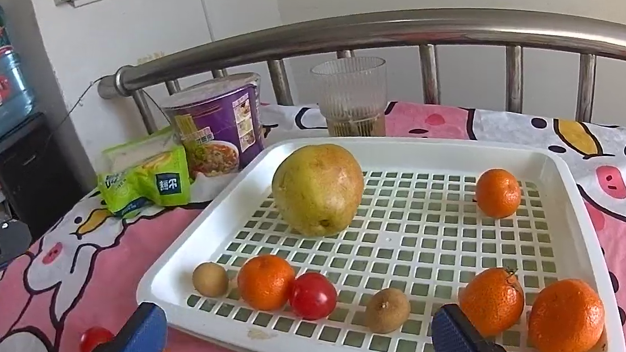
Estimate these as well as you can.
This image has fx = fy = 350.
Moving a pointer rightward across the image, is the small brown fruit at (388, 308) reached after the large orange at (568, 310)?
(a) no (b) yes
(a) no
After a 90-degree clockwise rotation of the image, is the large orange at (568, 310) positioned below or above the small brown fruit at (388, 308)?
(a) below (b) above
(a) below
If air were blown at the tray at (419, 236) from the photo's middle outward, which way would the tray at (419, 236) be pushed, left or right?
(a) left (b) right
(b) right
